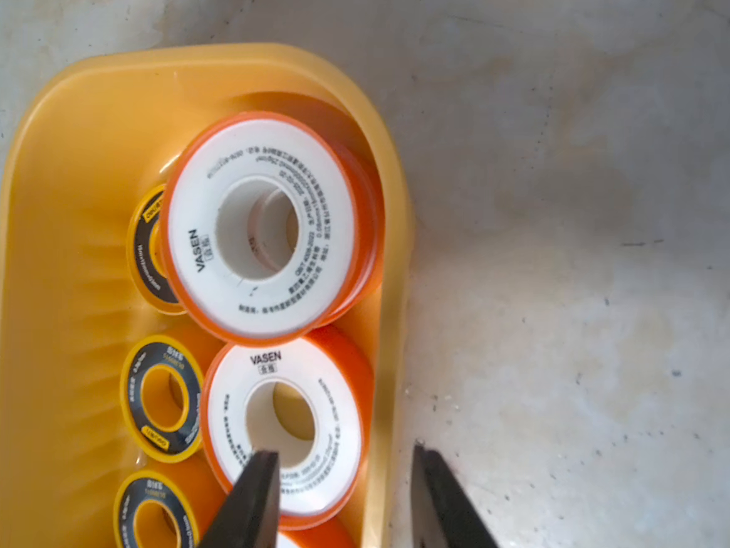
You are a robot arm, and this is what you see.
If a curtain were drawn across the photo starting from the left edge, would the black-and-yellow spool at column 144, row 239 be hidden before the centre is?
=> yes
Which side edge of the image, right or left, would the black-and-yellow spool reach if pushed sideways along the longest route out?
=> right
